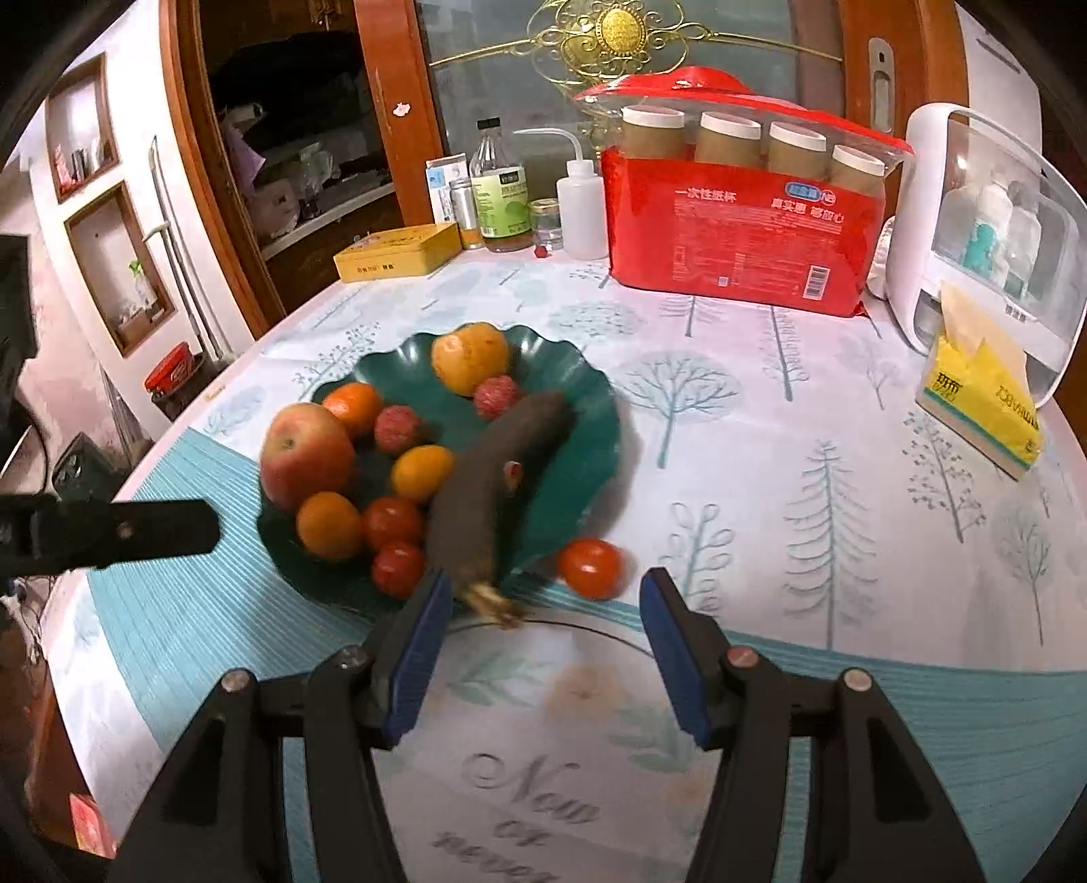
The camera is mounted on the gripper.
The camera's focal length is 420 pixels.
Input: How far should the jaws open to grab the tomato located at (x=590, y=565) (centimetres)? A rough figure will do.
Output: About 3 cm, judging by the image.
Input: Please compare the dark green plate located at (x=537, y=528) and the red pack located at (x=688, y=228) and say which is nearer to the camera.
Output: The closer one is the dark green plate.
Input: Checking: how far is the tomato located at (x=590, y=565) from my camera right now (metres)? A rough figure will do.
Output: It's about 0.18 m away.
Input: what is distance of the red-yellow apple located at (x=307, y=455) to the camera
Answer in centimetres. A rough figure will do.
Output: It's 21 cm away.
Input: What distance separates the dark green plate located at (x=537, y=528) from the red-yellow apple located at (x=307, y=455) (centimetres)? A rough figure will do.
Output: About 13 cm apart.
